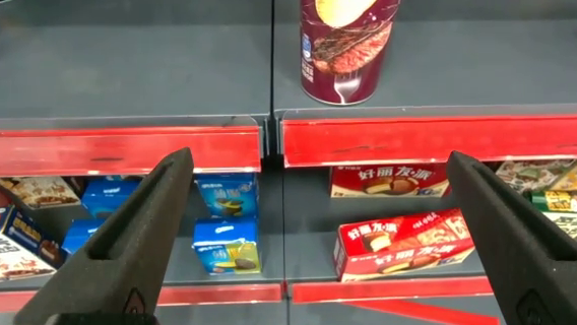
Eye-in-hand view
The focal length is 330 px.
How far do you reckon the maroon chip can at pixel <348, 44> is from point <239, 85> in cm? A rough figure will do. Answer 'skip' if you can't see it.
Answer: 10 centimetres
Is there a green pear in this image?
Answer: no
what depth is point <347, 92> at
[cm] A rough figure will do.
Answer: 25 centimetres
